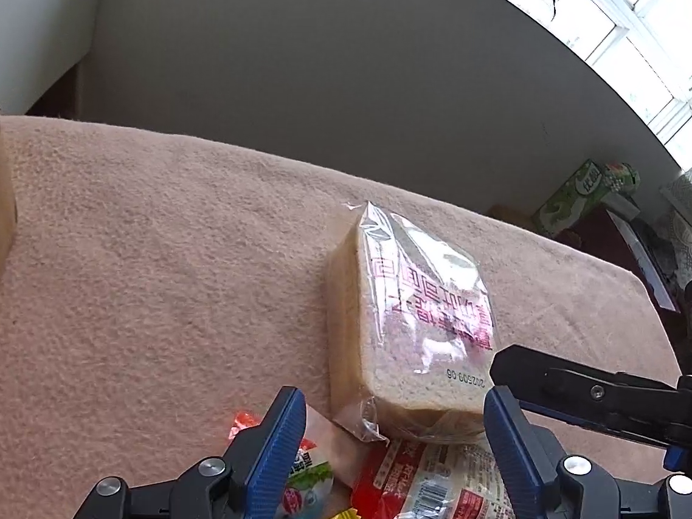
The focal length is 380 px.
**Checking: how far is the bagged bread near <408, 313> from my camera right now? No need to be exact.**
15 cm.

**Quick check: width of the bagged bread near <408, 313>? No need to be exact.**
8 cm.

